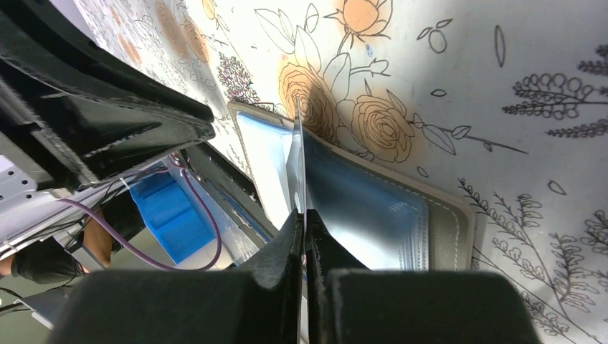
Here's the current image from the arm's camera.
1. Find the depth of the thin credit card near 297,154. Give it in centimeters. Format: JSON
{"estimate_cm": 14.6}
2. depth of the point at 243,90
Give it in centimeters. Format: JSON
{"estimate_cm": 18.1}
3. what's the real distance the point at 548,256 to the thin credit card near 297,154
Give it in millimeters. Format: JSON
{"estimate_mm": 99}
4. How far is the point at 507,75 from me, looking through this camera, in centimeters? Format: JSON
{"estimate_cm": 6.8}
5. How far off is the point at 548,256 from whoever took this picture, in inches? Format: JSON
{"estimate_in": 3.3}
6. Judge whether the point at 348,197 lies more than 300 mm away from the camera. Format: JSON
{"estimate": false}
